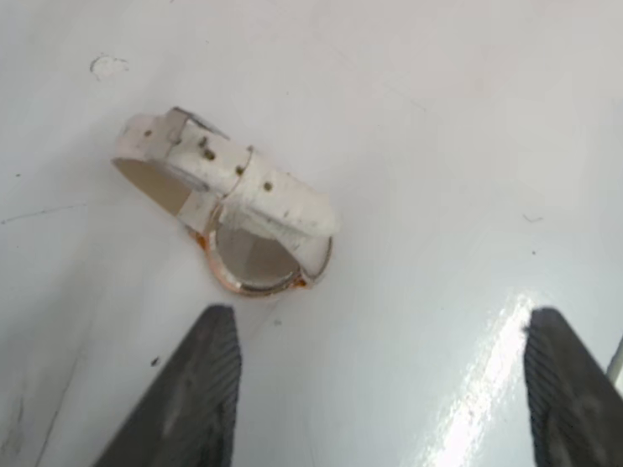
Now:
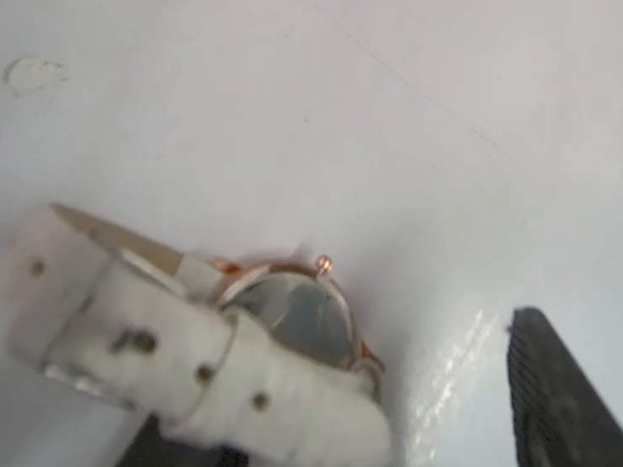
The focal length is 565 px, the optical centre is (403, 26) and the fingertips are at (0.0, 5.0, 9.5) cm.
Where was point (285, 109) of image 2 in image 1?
[272, 86]
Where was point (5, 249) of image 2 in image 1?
[95, 172]
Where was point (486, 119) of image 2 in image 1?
[419, 92]
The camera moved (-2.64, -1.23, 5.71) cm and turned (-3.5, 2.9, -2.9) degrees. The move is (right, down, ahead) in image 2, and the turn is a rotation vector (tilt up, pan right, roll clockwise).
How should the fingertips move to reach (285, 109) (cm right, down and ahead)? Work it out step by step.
In image 1: (272, 86)
Lens distortion: small
With the camera's turn undone = (272, 86) rotated by (3.5, -2.9, 2.9) degrees = (240, 44)
Shift in y = 44 - 109 = -65 px
Pixels from centre = 44 - 26 = 18 px
Depth = (focal length × move down - pixels from centre × move ahead) / shift = (565 × (-1.23) - 18 × 5.71) / (-65) = (-694.95 - 102.78) / (-65) = -797.73 / (-65) = 12.3 cm
Right of the camera = (x - centre x) × depth / focal length = (285 - 403) × 12.3 / 565 = -2.6 cm
Down from the camera = (y - centre y) × depth / focal length = (109 - 26) × 12.3 / 565 = 1.8 cm
From the fingertips = (right, down, depth) - fingertips = (-2.6, 1.8, 12.3) - (0.0, 5.0, 9.5) = (-2.6, -3.2, 2.8) cm
Between the fingers? no
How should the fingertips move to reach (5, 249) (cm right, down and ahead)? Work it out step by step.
In image 1: (95, 172)
Lens distortion: small
With the camera's turn undone = (95, 172) rotated by (3.5, -2.9, 2.9) degrees = (55, 123)
Shift in y = 123 - 249 = -126 px
Pixels from centre = 123 - 26 = 97 px
Depth = (focal length × move down - pixels from centre × move ahead) / shift = (565 × (-1.23) - 97 × 5.71) / (-126) = (-694.95 - 553.87) / (-126) = -1248.82 / (-126) = 9.9 cm
Right of the camera ≈ -7.0 cm
Down from the camera ≈ 3.7 cm
From the fingertips = (right, down, depth) - fingertips = (-7.0, 3.7, 9.9) - (0.0, 5.0, 9.5) = (-7.0, -1.3, 0.4) cm
Between the fingers? no
